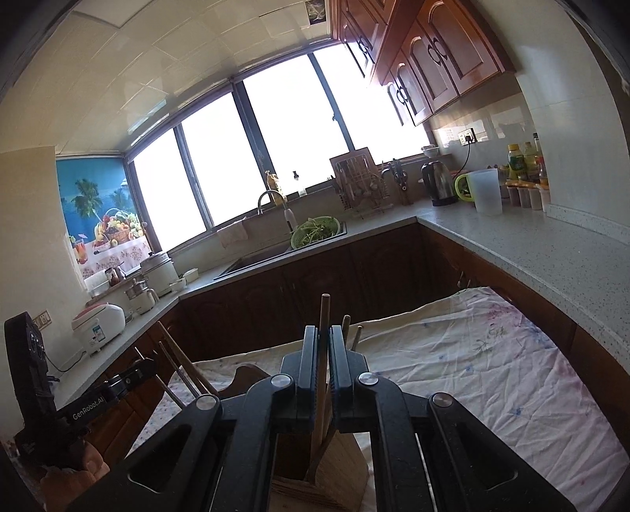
**Which is closer: the point at [195, 109], the point at [425, 206]? Use a full sentence.**
Between the point at [195, 109] and the point at [425, 206], the lens is nearest to the point at [425, 206].

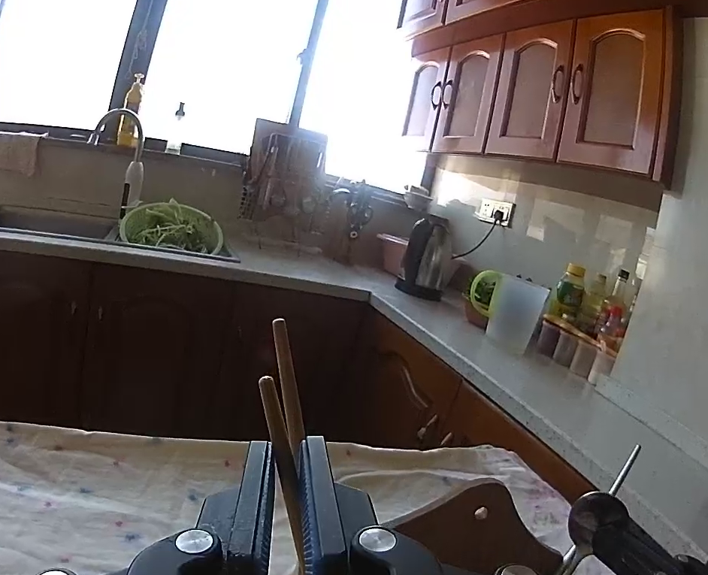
**Which is closer: the point at [618, 313], the point at [461, 438]? Use a full sentence.**
Between the point at [618, 313] and the point at [461, 438], the lens is nearest to the point at [461, 438].

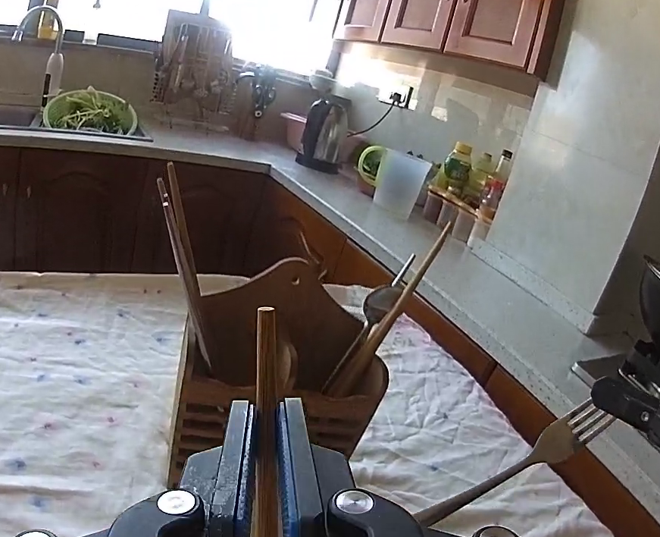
**Which is closer: the point at [511, 373], the point at [304, 168]? Use a full sentence.**
Between the point at [511, 373] and the point at [304, 168], the lens is nearest to the point at [511, 373].

